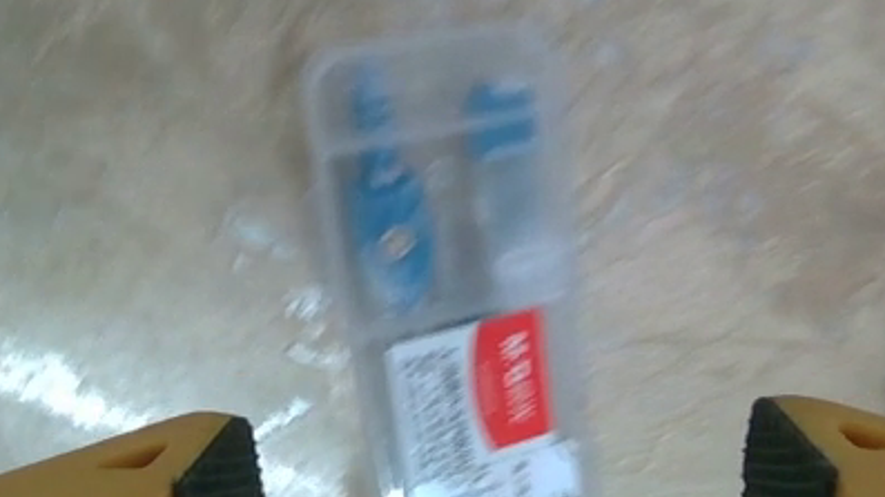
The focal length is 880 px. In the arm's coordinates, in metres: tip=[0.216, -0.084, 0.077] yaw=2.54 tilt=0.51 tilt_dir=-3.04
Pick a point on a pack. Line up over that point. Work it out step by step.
Pack: at (451, 333)
Where the gripper would land: (357, 280)
Gap right in the image ~ 0.013 m
Gap up in the image ~ -0.006 m
Image right, in the arm's axes = (cos(yaw), sin(yaw)) = (cos(2.54), sin(2.54)) = (-0.824, 0.566)
Image up, in the arm's axes = (-sin(yaw), cos(yaw)) = (-0.566, -0.824)
Move = gap right * image right + gap up * image up = 0.013 * (-0.824, 0.566) + (-0.006) * (-0.566, -0.824) = (-0.007, 0.012) m
Target = tip + move = (0.216, -0.084) + (-0.007, 0.012) = (0.209, -0.072) m
Length of the move = sqrt((-0.007)**2 + 0.012**2) = 0.014 m
Lined up before moving (within 0.02 m)? 0.014 < 0.02, so yes
